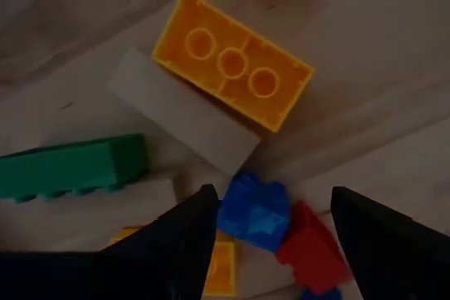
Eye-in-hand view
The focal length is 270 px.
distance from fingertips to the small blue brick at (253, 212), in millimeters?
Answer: 16
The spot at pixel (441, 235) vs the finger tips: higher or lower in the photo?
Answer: lower
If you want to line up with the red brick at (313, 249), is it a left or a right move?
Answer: right
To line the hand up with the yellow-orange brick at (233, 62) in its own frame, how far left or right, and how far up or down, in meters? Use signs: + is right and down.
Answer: [-0.019, -0.052]
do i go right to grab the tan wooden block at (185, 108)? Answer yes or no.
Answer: no
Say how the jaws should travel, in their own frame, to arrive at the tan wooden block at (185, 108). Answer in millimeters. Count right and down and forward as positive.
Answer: [-42, -31, 30]
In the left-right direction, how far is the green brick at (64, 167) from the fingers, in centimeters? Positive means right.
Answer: -9.7
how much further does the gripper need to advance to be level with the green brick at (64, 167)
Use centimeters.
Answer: 1.6
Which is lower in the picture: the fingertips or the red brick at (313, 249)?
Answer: the red brick at (313, 249)
